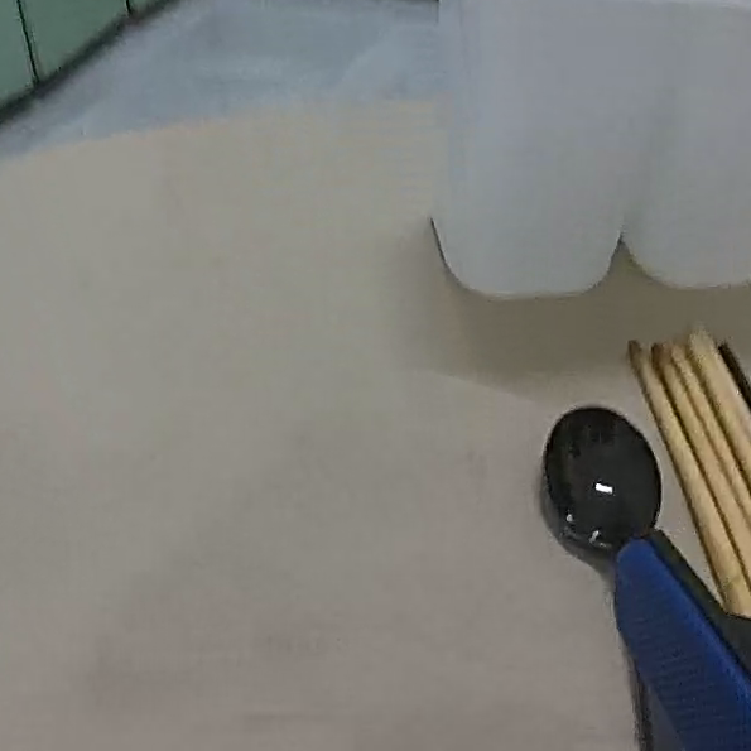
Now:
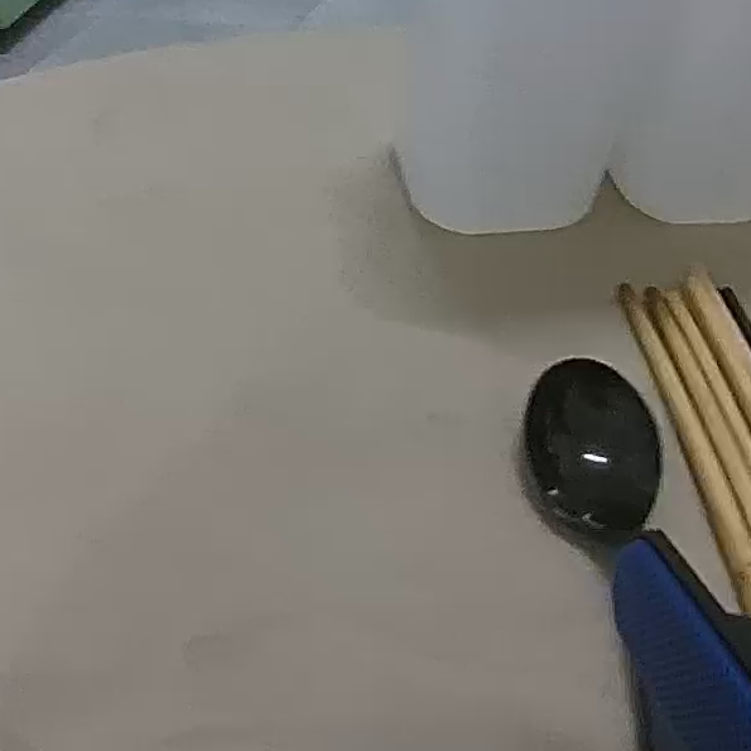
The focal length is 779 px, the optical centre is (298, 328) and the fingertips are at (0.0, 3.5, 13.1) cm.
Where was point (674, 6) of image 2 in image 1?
[681, 97]
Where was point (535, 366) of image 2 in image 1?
[552, 413]
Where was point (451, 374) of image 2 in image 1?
[475, 420]
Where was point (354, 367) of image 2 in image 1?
[393, 412]
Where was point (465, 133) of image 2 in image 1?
[496, 209]
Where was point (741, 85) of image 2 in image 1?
[740, 163]
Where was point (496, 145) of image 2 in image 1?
[523, 218]
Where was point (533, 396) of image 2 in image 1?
[550, 438]
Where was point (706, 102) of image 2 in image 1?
[709, 179]
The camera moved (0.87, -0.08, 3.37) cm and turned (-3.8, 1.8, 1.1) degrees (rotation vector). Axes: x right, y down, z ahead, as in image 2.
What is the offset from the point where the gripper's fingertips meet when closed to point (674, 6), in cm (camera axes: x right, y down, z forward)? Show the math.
Same point in image 1: (681, 97)
Lens distortion: too large to triangulate
Depth by eye ≈ 18.6 cm
Right of the camera ≈ 10.5 cm
Down from the camera ≈ -9.0 cm
From the fingertips = (right, down, depth) - fingertips = (10.5, -9.0, 18.6) - (0.0, 3.5, 13.1) = (10.5, -12.5, 5.5) cm
If I closed now, would that point be between the fingertips? no
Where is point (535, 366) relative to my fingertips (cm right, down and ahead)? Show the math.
Same point in image 1: (552, 413)
Lens distortion: too large to triangulate
Depth by eye ≈ 20.3 cm
Right of the camera ≈ 6.4 cm
Down from the camera ≈ 1.0 cm
From the fingertips = (right, down, depth) - fingertips = (6.4, 1.0, 20.3) - (0.0, 3.5, 13.1) = (6.4, -2.5, 7.2) cm
If I closed now, would that point be between the fingertips? no
